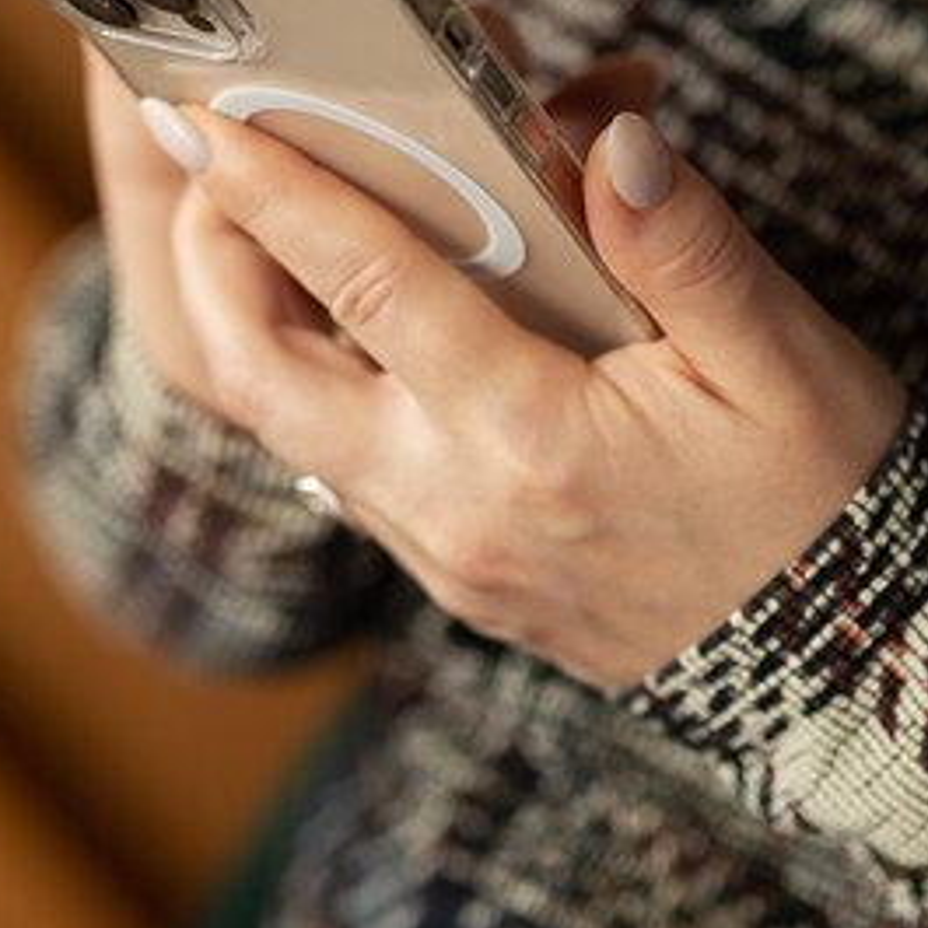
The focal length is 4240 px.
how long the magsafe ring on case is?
5.7cm.

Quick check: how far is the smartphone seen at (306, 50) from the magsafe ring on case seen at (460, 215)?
5.1cm.

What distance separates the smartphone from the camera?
68.0cm.

